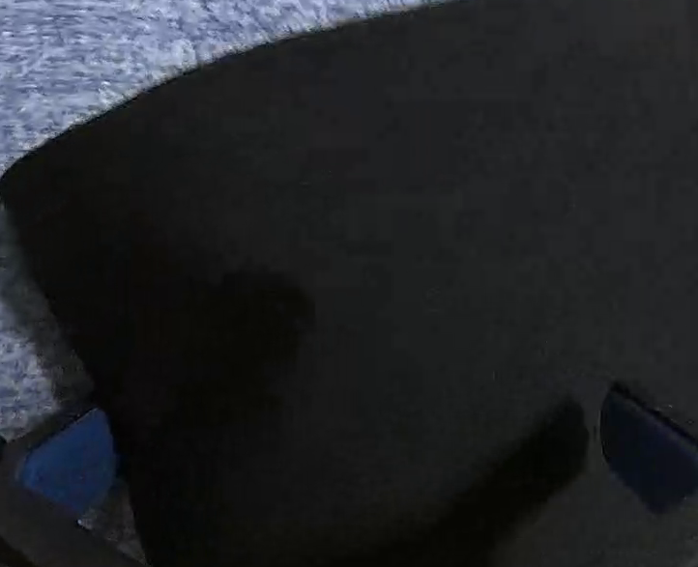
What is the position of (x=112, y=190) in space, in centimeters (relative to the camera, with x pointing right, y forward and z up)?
(-4.7, 13.8, 1.8)

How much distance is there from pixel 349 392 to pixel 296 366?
0.012m

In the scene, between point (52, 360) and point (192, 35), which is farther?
point (192, 35)

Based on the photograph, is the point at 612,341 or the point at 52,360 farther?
the point at 612,341

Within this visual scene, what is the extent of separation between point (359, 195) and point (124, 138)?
0.161ft

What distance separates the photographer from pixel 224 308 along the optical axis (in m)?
0.138

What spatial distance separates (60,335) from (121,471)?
3.0 cm

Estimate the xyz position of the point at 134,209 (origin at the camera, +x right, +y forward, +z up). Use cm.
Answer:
(-4.2, 13.8, 1.4)

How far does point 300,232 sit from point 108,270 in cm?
3.9

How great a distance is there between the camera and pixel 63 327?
0.448 ft

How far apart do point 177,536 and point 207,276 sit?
0.167 ft

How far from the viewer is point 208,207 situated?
5.52 inches

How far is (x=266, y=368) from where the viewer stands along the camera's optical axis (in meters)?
0.138

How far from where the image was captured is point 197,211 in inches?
5.50

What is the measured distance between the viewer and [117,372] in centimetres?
13.5

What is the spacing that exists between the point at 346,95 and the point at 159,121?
4.0cm

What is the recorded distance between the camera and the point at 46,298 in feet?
0.446

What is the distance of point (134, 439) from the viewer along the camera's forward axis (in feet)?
0.430

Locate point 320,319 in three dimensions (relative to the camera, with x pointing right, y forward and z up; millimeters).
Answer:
(-6, 140, -7)

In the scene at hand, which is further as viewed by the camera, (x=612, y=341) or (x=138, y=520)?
(x=612, y=341)

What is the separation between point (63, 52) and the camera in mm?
144
